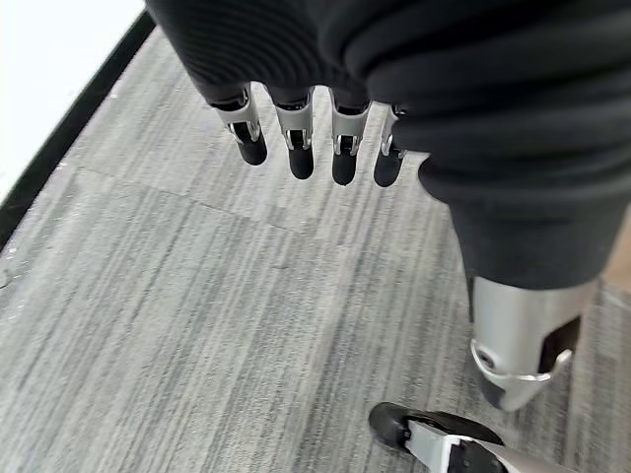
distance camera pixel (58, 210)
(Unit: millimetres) 624 millimetres.
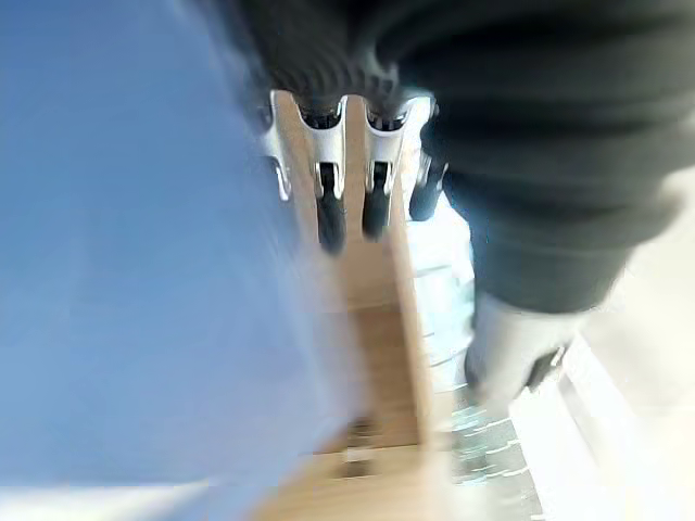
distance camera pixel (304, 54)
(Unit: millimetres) 61 millimetres.
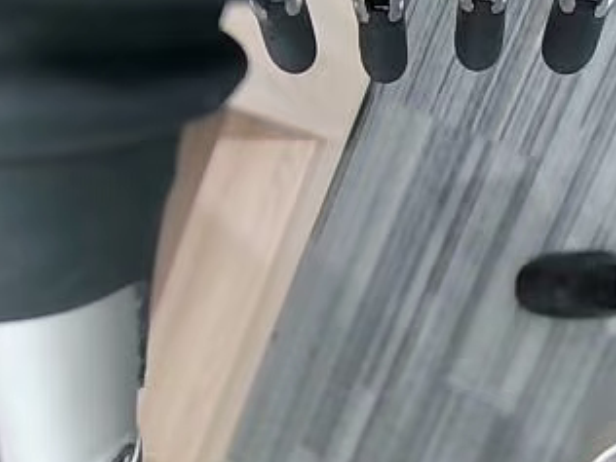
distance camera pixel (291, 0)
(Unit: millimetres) 123 millimetres.
